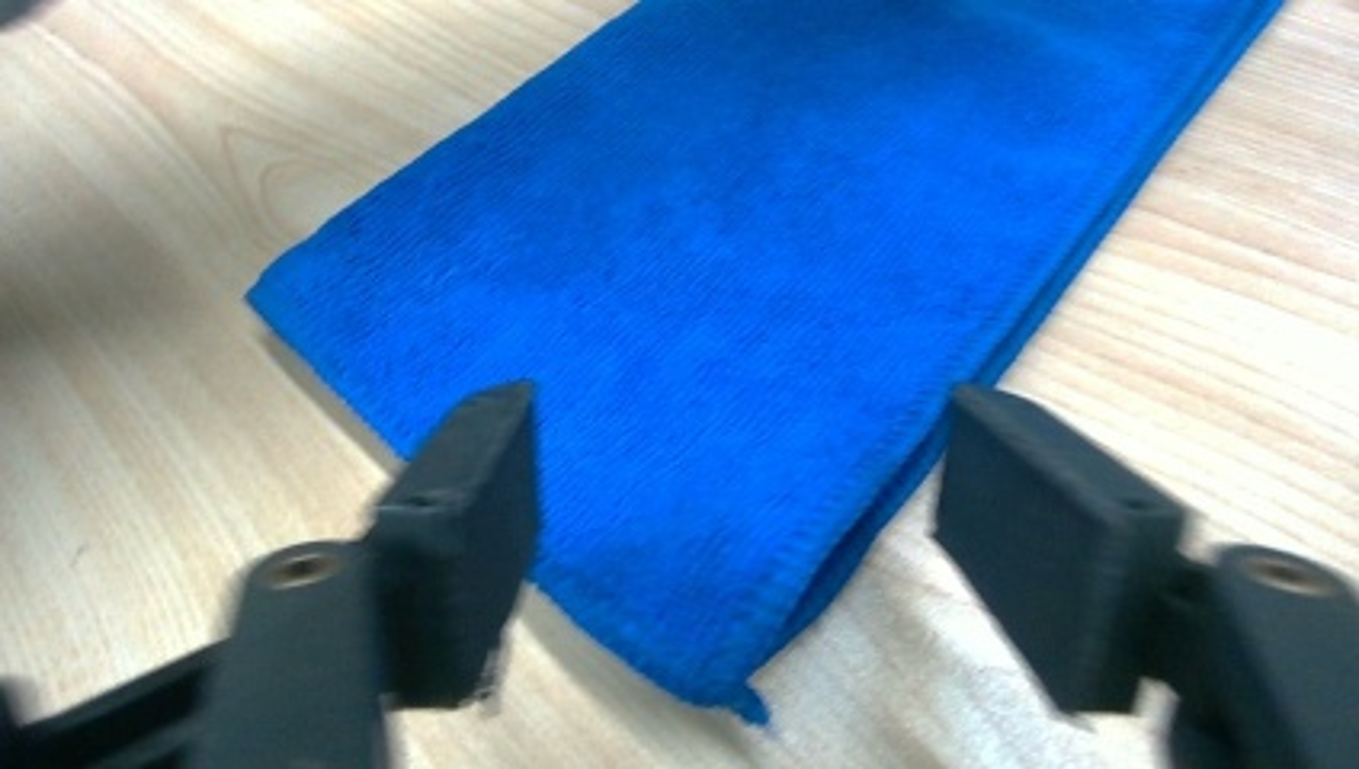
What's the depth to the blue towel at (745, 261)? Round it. about 17cm
